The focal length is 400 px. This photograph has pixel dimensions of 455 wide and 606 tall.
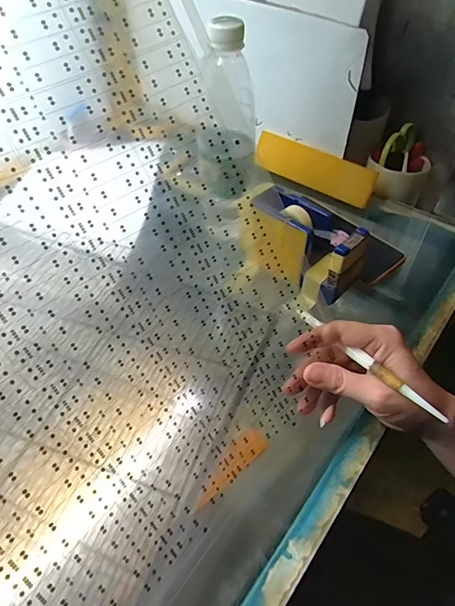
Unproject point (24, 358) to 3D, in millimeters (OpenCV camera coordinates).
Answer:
(-106, 29, 209)

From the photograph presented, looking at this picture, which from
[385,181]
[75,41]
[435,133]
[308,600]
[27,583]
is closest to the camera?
[27,583]

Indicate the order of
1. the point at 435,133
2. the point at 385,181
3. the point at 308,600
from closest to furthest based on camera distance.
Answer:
the point at 308,600 < the point at 385,181 < the point at 435,133

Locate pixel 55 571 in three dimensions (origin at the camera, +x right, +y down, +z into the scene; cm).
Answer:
(-8.5, 13.3, 19.9)

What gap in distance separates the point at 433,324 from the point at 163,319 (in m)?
0.303

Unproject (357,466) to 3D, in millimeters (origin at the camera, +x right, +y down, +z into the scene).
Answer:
(105, 132, 326)

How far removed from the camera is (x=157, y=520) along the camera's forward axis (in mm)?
238

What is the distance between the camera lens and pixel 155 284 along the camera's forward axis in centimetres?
25.7

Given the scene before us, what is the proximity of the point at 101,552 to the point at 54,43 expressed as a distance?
0.909 ft

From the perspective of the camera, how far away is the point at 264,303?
288 mm

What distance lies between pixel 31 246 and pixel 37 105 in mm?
77

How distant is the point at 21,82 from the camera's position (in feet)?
0.708

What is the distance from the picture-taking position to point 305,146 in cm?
58.2

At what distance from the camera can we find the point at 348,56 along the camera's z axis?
461 millimetres

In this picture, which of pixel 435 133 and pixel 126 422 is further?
pixel 435 133

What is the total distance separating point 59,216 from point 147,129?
7.6 centimetres

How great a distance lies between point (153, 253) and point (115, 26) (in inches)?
5.19

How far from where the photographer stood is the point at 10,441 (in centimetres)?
19.8

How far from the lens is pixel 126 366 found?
243mm

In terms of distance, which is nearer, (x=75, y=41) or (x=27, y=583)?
(x=27, y=583)

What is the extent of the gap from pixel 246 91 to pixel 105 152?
0.749 ft

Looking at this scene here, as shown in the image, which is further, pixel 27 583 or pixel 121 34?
pixel 121 34

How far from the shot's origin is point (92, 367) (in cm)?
23.1
